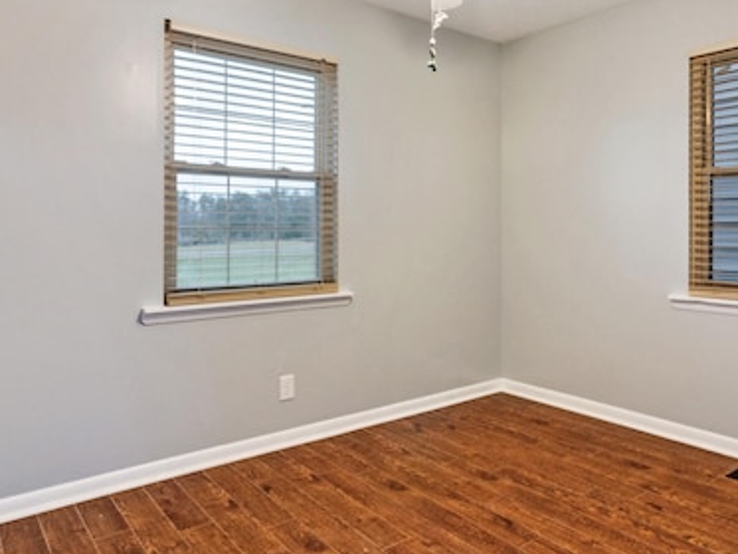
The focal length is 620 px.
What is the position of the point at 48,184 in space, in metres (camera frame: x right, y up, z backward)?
(-1.29, 0.38, -2.62)

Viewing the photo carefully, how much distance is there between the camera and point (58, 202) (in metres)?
2.65

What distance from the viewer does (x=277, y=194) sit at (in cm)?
327

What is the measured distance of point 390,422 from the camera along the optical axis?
3.67 metres

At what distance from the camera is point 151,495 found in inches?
111

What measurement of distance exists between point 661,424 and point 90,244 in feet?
9.81

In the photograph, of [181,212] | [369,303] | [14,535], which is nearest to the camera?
[14,535]

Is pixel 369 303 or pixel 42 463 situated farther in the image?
pixel 369 303

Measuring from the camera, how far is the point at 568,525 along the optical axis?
240 centimetres

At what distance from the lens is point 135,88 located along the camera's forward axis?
2791 millimetres

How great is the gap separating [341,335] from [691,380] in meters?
1.89

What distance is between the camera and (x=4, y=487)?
2.63m

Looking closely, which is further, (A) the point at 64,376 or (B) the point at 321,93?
(B) the point at 321,93

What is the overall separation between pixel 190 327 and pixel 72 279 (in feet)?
1.82

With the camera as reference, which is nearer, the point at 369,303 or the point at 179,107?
the point at 179,107

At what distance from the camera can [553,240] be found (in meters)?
3.88

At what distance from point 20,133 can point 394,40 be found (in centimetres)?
202

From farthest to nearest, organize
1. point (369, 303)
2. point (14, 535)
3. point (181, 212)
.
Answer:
point (369, 303) > point (181, 212) > point (14, 535)

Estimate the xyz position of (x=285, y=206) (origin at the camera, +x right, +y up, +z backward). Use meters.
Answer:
(-0.43, 0.38, -3.31)

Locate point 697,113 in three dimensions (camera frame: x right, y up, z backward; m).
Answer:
(1.74, 0.86, -3.07)

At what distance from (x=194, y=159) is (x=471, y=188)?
185 cm

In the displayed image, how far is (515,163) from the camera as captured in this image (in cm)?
409

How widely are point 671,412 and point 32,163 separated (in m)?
3.29
